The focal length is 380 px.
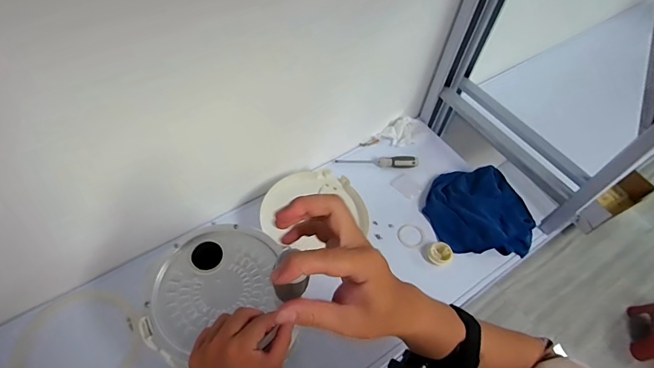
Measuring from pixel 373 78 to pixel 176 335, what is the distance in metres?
0.637

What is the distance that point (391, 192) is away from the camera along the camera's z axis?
0.844 metres

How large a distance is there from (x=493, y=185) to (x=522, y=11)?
1.135 ft

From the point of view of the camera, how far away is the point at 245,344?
0.405 m

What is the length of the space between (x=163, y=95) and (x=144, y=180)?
17.2 cm

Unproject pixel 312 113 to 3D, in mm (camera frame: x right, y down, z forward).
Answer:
(-31, -153, 827)

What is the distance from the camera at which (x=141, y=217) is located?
0.732m

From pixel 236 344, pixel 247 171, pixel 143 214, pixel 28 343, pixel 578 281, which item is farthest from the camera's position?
pixel 578 281

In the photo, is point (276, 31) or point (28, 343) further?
point (276, 31)

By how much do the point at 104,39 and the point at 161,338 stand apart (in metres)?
0.538

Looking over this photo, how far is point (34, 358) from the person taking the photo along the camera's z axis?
0.560 metres

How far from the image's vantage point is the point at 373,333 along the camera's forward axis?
0.313 meters

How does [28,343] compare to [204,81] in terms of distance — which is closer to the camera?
[28,343]

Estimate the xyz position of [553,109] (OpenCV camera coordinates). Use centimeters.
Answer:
(48.0, -15.8, 81.5)

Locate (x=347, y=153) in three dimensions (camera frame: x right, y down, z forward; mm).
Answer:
(49, -72, 904)

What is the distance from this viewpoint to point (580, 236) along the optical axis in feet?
6.165

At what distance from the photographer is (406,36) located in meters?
0.783

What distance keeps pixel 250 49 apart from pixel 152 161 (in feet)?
0.981

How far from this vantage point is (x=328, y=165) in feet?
2.821

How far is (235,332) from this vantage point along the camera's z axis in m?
0.417

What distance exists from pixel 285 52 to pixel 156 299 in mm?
540

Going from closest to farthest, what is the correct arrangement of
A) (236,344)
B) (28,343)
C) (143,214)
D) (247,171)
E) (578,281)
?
(236,344)
(28,343)
(143,214)
(247,171)
(578,281)
